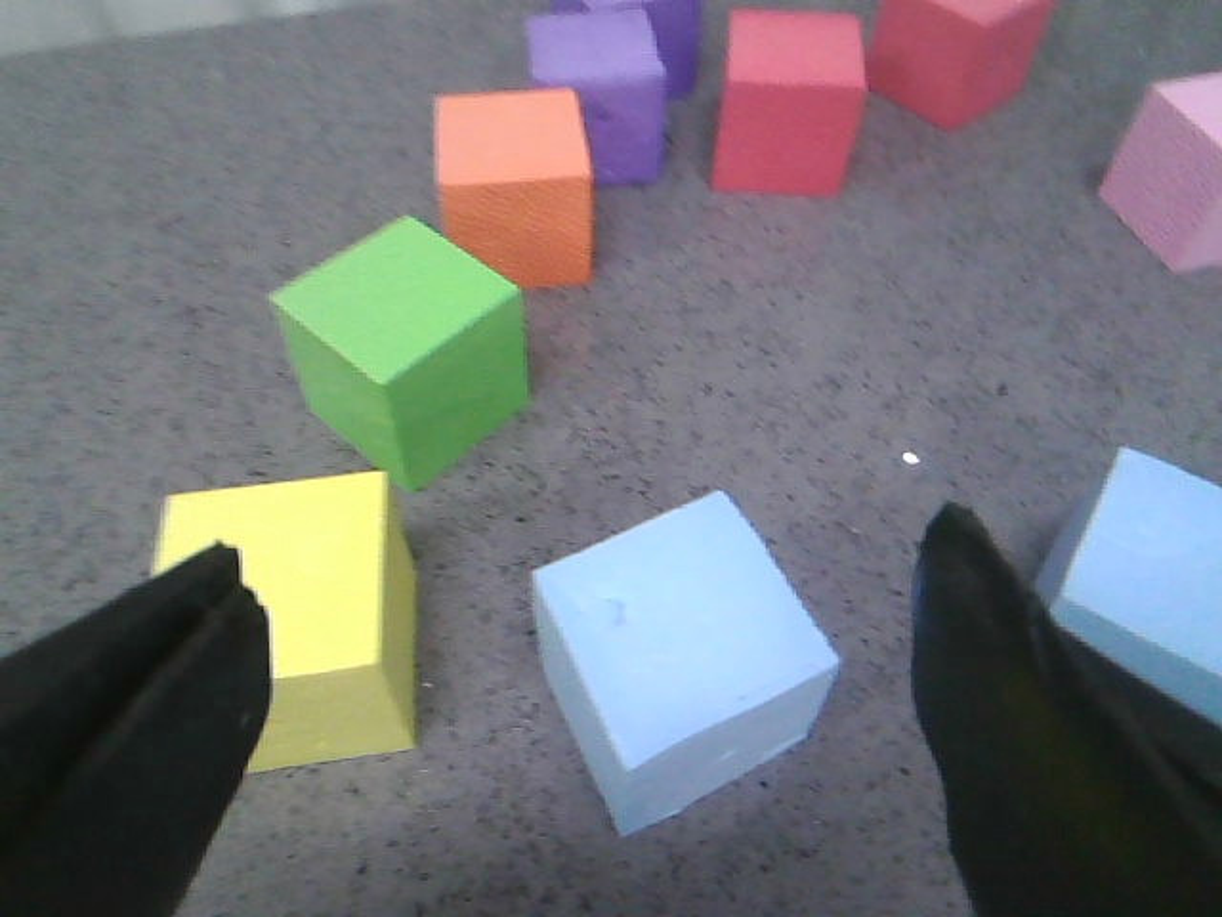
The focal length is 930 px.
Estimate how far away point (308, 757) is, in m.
0.275
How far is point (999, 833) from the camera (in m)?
0.085
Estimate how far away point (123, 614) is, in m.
0.077
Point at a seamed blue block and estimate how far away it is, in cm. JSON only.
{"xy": [678, 652], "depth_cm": 23.8}
